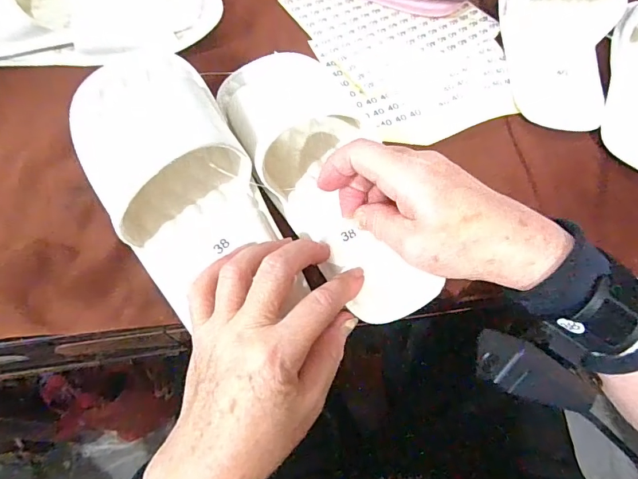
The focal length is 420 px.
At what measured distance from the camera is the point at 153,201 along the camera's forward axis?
293mm

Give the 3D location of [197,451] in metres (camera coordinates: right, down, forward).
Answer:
(-0.060, 0.105, 0.230)

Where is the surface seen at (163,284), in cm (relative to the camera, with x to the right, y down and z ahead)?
(-9.8, 2.7, 28.4)

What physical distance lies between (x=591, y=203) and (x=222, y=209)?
27.4cm

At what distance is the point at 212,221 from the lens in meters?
0.287

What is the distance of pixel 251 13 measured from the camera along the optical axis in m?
0.407

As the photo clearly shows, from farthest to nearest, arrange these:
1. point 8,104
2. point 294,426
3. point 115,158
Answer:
1. point 8,104
2. point 115,158
3. point 294,426

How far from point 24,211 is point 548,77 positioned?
43.1cm

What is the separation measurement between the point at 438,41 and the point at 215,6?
21.5 cm

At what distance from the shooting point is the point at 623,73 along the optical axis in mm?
353

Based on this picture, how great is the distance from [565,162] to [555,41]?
0.138m

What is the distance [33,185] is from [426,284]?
0.965 ft

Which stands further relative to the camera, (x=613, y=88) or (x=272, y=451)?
(x=613, y=88)

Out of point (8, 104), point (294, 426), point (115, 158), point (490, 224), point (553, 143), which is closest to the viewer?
point (490, 224)

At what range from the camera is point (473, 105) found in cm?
34.8

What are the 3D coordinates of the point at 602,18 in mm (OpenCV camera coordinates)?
(269, -209, 363)

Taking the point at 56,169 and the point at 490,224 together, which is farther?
the point at 56,169

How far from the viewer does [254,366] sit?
0.222m

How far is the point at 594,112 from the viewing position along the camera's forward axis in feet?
1.095

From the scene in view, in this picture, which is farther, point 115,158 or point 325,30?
point 325,30

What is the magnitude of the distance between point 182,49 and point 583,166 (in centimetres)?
35.3

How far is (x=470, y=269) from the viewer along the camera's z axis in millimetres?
218

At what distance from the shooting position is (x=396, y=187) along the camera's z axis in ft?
0.744
